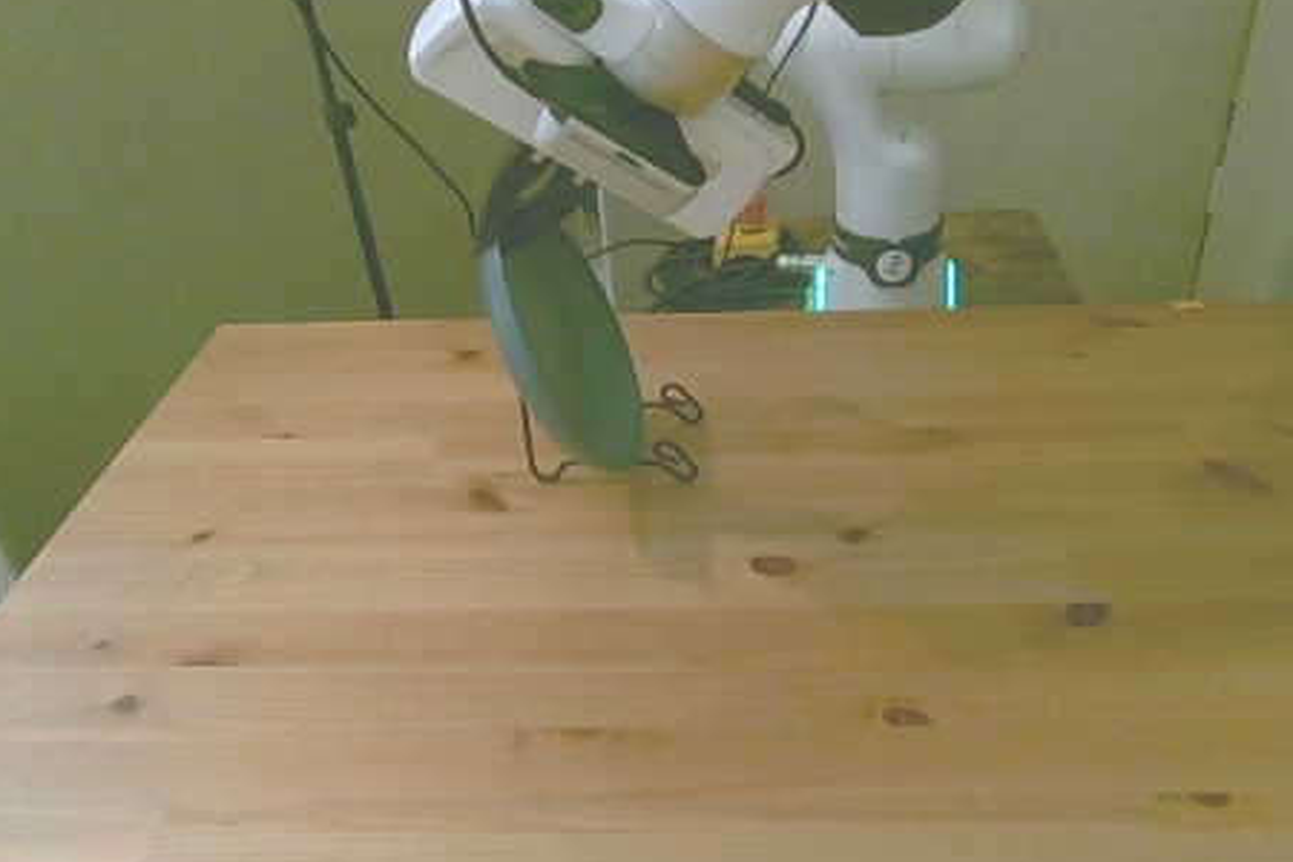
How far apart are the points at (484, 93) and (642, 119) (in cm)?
8.3
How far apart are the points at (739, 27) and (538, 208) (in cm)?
17.8
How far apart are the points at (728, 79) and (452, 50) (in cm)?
13.8
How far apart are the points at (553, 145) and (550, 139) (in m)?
0.01
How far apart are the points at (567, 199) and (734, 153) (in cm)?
10.1
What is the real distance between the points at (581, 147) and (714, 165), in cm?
7.3
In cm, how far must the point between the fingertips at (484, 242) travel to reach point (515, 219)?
3.6
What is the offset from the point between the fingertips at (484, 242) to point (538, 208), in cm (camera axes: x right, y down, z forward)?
3.9, -1.5, -3.4
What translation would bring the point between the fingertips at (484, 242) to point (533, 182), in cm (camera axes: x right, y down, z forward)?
3.8, -2.7, -4.9
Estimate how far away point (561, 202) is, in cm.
64.8
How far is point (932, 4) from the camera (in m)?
0.60
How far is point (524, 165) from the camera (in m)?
0.63
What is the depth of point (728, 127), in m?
0.60
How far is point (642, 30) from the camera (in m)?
0.53
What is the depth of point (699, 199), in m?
0.64
